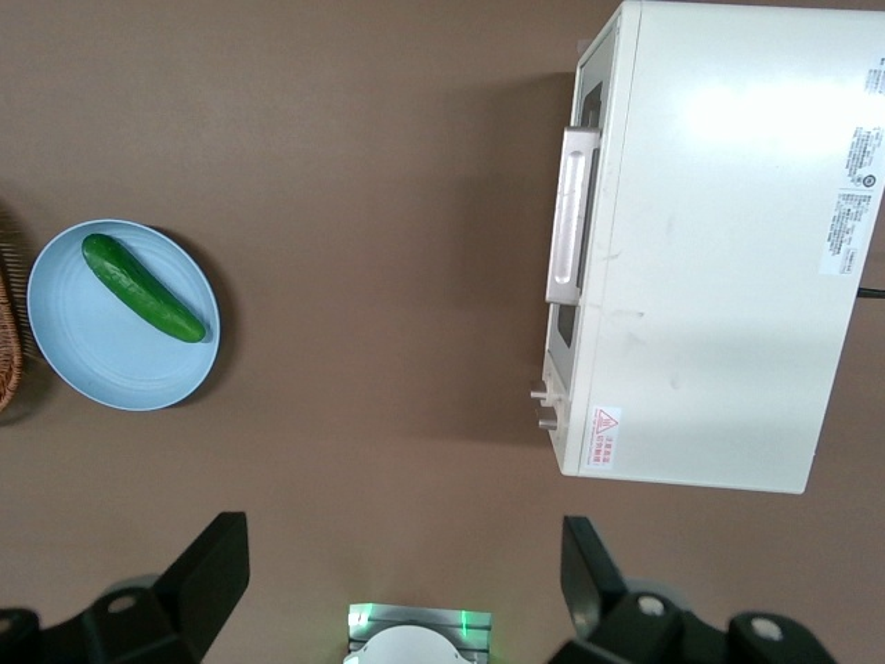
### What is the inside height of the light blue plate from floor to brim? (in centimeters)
1.7 cm.

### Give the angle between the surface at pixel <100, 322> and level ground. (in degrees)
1°.

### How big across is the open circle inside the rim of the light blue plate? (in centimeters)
21.2 cm.

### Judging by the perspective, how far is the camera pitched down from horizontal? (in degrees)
75°.

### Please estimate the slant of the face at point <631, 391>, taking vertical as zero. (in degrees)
89°.

